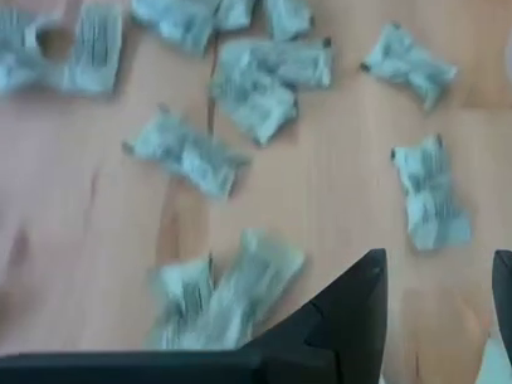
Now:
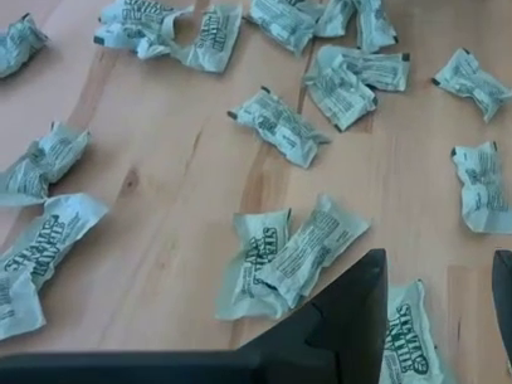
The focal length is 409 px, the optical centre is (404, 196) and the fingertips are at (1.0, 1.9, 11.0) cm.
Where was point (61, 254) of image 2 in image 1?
out of view
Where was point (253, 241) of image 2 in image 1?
[173, 300]
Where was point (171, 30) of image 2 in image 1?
[36, 46]
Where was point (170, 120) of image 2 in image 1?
[55, 164]
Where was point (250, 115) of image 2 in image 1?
[150, 145]
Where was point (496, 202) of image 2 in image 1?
[445, 209]
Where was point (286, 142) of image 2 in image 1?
[196, 172]
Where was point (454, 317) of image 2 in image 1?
[411, 350]
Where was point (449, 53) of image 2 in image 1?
[377, 30]
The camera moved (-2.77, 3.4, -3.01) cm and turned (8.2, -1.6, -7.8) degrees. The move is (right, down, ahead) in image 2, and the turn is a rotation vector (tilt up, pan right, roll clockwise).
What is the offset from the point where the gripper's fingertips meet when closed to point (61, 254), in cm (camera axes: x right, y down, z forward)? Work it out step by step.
Match in image 1: out of view, so can't triangulate
Depth ≈ 18.9 cm
Right of the camera ≈ -16.1 cm
Down from the camera ≈ 2.7 cm
From the fingertips = (right, down, depth) − fingertips = (-16.1, 2.7, 18.9) − (1.0, 1.9, 11.0) = (-17.1, 0.8, 7.9) cm
Would closing now pinch that exact spot? no
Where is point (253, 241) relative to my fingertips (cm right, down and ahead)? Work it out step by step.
Match in image 1: (173, 300)
Lens distortion: small
With the camera's turn undone = (173, 300) rotated by (-8.2, 1.6, 7.8) degrees = (162, 329)
Shift in x = 162 − 253 = -91 px
Pixels from centre = 162 − 404 = -242 px
Depth = (focal length × move right − pixels from centre × move ahead) ÷ shift = (409 × (-2.77) − (-242) × (-3.01)) ÷ (-91) = (-1132.93 − 728.42) ÷ (-91) = -1861.35 ÷ (-91) = 20.5 cm
Right of the camera = (x − centre x) × depth ÷ focal length = (253 − 404) × 20.5 ÷ 409 = -7.6 cm
Down from the camera = (y − centre y) × depth ÷ focal length = (241 − 196) × 20.5 ÷ 409 = 2.3 cm
From the fingertips = (right, down, depth) − fingertips = (-7.6, 2.3, 20.5) − (1.0, 1.9, 11.0) = (-8.6, 0.4, 9.5) cm
Would closing now pinch that exact spot? no
